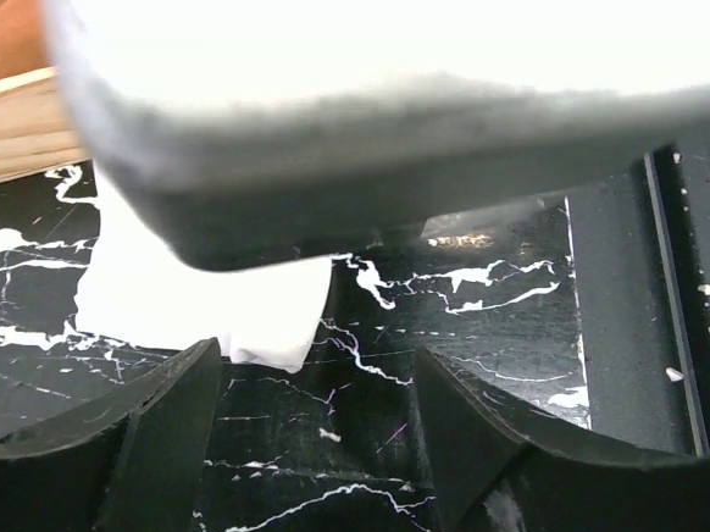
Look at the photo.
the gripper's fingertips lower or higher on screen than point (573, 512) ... Higher.
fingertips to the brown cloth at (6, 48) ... 7.2 in.
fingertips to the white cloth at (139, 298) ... 3.7 in.
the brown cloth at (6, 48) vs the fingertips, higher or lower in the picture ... Higher.
